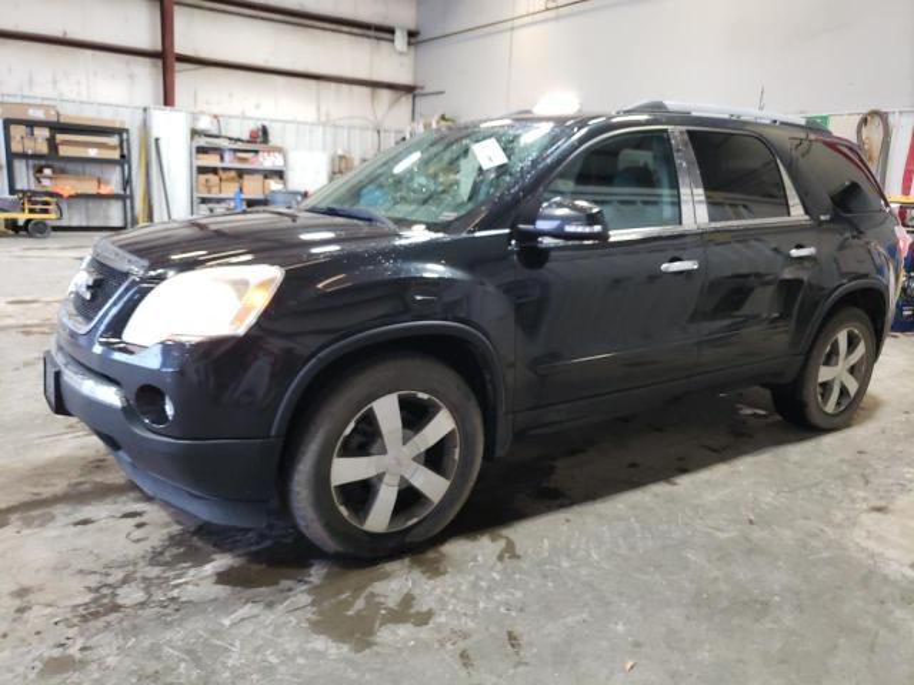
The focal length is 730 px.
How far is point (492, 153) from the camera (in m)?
2.691
